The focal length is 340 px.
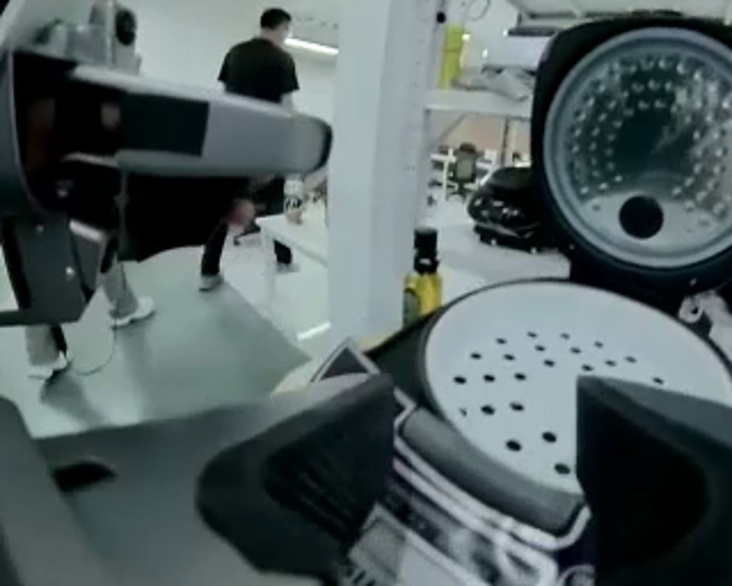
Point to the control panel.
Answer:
(442, 541)

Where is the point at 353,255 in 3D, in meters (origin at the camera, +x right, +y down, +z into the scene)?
(-0.040, -0.112, 1.076)

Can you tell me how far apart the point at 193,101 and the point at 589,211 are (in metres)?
0.350

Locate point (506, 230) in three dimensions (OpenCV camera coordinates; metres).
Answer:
(0.386, -0.167, 0.899)

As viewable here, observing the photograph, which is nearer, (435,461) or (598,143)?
(435,461)

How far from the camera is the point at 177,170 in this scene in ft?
0.341

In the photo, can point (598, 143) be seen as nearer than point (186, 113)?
No

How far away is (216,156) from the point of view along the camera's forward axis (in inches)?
4.09

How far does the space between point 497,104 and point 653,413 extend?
0.803 metres

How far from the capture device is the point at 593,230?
0.987 feet

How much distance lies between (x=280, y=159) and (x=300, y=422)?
0.261 feet

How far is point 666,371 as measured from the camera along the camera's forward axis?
8.72 inches

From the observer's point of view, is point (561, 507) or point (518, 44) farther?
point (518, 44)

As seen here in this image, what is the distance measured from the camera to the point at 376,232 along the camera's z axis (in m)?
0.997

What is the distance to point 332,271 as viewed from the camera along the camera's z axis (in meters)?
1.186

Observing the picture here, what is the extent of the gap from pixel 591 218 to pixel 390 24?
0.765 meters

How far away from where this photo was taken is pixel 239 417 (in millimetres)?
78

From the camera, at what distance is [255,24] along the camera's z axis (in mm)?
3444
